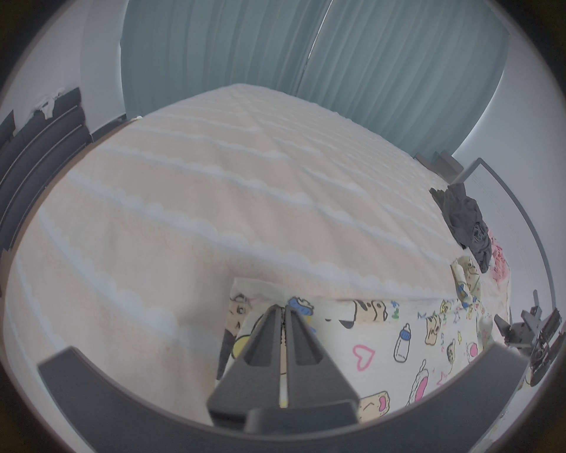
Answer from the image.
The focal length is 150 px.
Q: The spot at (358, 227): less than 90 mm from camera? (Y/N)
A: N
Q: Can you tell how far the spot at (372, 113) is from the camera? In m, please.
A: Around 0.932 m
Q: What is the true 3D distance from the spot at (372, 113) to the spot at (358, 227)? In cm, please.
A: Around 132.3 cm
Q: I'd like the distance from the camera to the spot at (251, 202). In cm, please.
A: Around 15.5 cm
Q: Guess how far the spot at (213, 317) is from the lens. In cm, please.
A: Around 8.8 cm
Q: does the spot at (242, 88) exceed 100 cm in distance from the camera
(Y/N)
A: N
